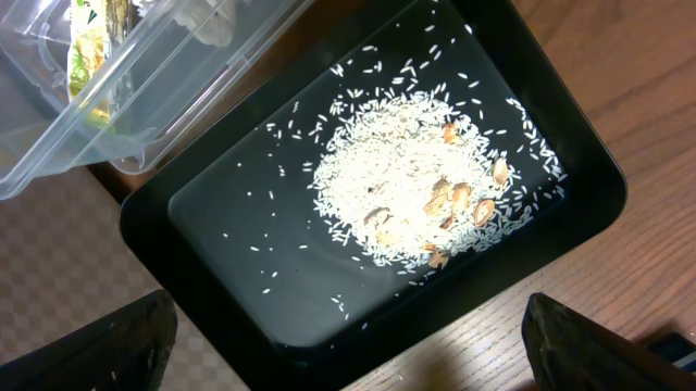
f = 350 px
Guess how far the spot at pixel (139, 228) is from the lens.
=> Approximately 24.6 centimetres
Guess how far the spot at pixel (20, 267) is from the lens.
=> Approximately 28.1 centimetres
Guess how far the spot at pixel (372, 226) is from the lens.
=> Approximately 25.0 centimetres
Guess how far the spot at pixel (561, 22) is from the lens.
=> Approximately 21.9 centimetres
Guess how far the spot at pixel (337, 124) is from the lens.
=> Approximately 24.0 centimetres
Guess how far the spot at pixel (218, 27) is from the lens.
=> Approximately 19.9 centimetres
